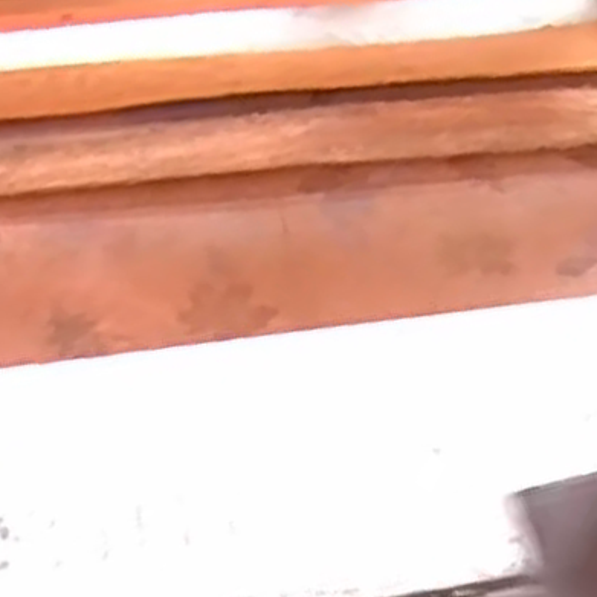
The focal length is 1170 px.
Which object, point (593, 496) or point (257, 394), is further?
point (257, 394)

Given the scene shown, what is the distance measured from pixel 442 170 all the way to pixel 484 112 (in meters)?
0.088

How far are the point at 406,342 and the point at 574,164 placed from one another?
0.937 meters

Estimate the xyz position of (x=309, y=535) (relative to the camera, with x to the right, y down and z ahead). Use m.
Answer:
(0.003, 0.060, 0.304)

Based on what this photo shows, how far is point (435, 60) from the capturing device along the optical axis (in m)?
1.376

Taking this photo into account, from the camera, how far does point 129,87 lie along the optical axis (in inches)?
53.29

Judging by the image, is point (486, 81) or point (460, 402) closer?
point (460, 402)

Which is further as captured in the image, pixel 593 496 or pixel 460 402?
pixel 460 402

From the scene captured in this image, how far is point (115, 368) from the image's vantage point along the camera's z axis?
0.345 meters

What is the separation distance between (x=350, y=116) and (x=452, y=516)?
992 millimetres

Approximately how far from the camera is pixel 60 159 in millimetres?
1239

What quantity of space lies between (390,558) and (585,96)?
3.424 ft

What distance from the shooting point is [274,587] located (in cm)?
29.5

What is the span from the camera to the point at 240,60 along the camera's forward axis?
54.63 inches

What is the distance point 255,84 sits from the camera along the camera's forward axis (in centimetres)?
138.6

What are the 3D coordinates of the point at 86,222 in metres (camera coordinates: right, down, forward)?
(-0.219, -0.079, 1.203)

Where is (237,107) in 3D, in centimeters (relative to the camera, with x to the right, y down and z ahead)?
(-7.0, -21.8, 132.1)

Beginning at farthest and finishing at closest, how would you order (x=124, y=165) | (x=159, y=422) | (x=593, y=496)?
1. (x=124, y=165)
2. (x=159, y=422)
3. (x=593, y=496)

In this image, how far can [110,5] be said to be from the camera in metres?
1.065

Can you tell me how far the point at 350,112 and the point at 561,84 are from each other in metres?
0.251

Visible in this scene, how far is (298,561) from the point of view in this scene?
0.299 meters

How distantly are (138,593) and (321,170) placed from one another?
0.964 meters

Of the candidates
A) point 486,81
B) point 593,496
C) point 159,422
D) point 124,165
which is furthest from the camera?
point 486,81
